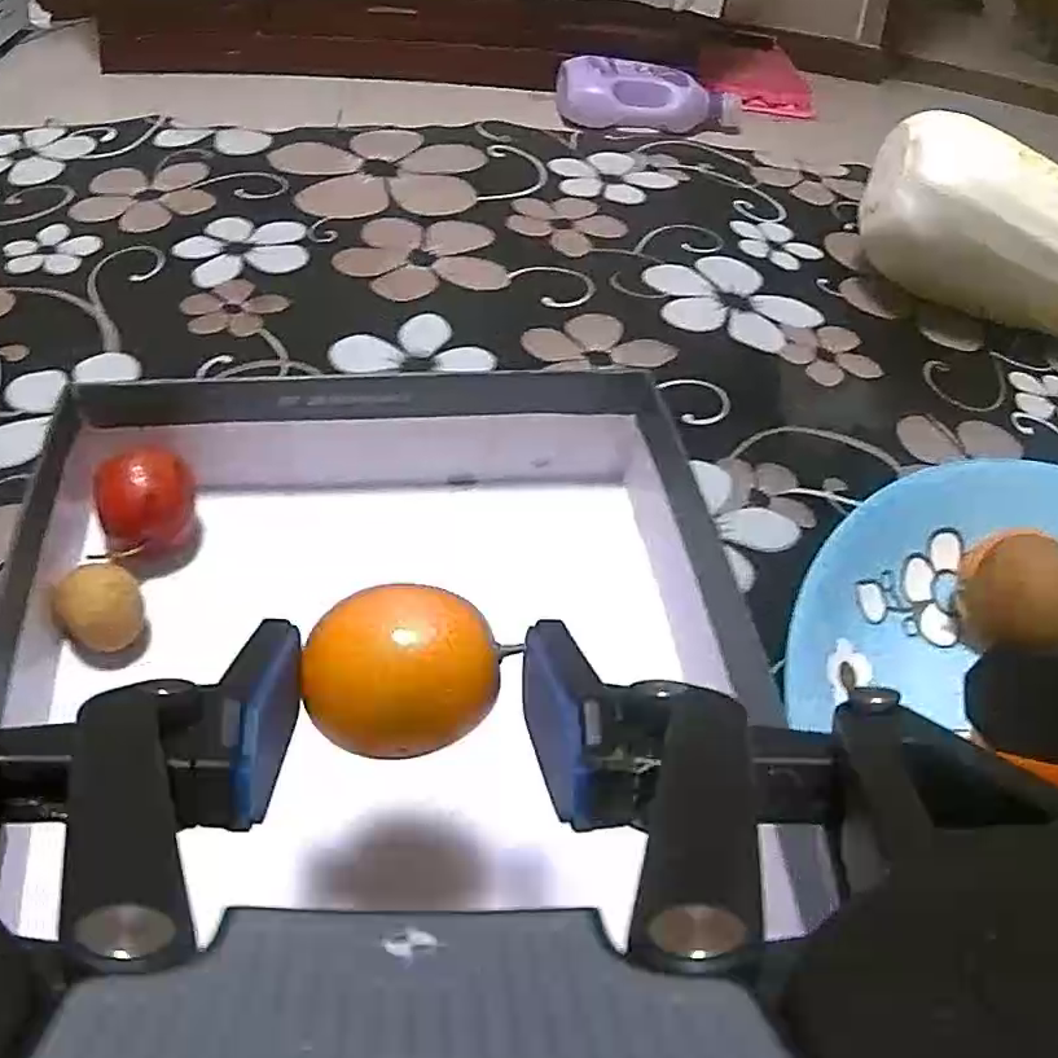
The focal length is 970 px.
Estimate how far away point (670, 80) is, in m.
1.61
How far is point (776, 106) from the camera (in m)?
1.75
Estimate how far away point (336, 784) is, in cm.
22.3
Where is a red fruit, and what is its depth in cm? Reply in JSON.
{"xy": [145, 490], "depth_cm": 26.1}
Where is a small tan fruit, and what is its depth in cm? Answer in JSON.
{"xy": [96, 606], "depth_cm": 23.9}
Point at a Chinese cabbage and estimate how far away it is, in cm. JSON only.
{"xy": [1045, 267], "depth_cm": 35.6}
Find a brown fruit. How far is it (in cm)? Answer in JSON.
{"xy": [1028, 593], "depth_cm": 13.8}
